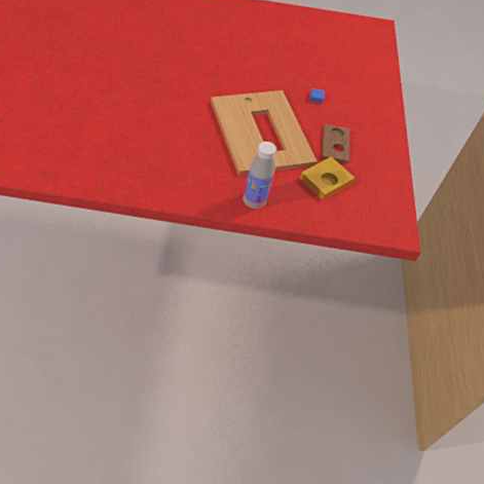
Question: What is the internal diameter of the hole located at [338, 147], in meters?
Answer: approximately 0.024 m

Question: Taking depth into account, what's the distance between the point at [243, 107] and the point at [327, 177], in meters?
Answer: approximately 0.242 m

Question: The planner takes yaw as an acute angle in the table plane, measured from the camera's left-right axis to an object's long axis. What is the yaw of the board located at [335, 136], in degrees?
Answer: approximately 83°

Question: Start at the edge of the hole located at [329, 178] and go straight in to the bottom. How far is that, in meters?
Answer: approximately 0.012 m

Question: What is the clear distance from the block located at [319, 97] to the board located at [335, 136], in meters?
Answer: approximately 0.074 m

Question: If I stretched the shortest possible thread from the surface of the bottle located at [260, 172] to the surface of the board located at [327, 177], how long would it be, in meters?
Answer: approximately 0.090 m

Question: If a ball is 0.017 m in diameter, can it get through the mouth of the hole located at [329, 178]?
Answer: yes

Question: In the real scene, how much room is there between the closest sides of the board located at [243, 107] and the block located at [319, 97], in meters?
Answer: approximately 0.056 m

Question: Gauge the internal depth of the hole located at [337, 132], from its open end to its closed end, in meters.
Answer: approximately 0.006 m

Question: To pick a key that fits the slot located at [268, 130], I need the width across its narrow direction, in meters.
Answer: approximately 0.041 m

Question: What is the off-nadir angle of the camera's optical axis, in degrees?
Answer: approximately 37°

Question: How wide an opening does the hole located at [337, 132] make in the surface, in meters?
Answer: approximately 0.027 m

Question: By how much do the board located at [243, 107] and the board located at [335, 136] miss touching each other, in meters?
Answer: approximately 0.019 m

